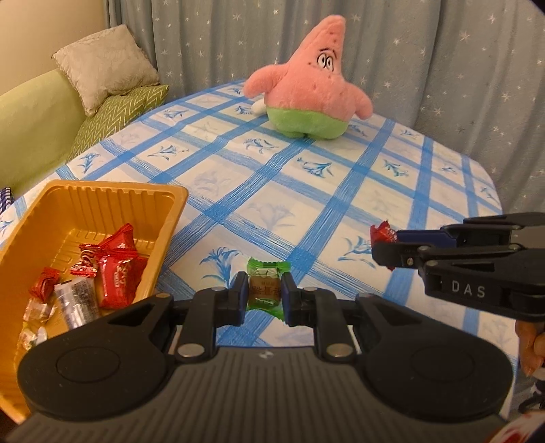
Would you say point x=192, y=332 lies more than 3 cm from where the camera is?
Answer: Yep.
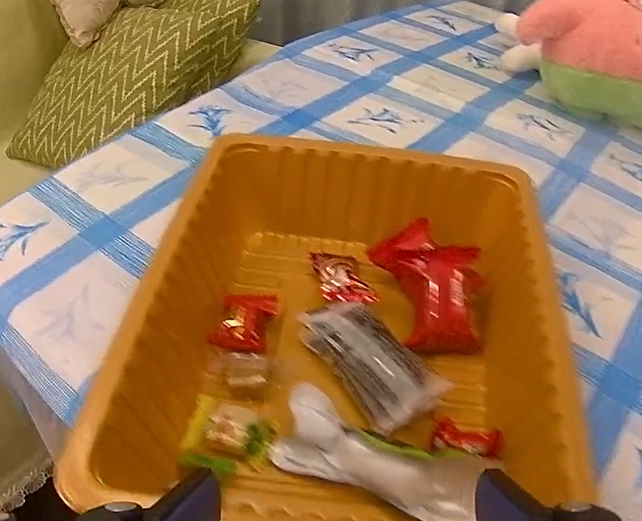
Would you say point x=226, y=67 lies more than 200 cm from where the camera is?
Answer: Nope.
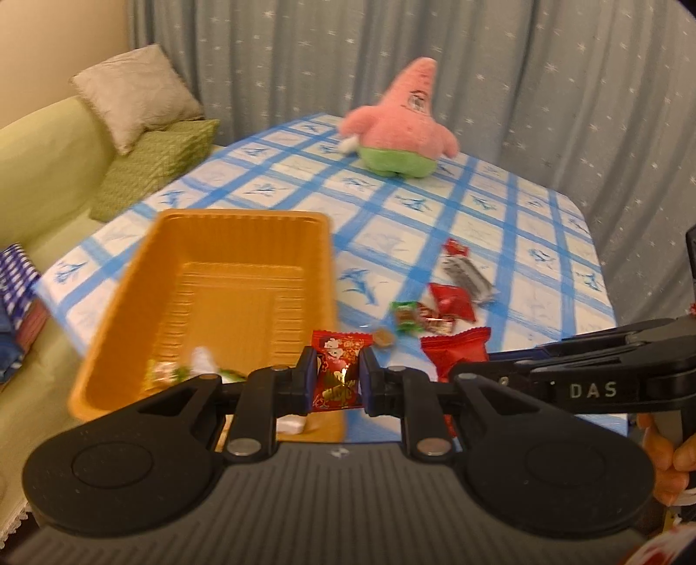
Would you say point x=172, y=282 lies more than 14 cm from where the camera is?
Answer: Yep.
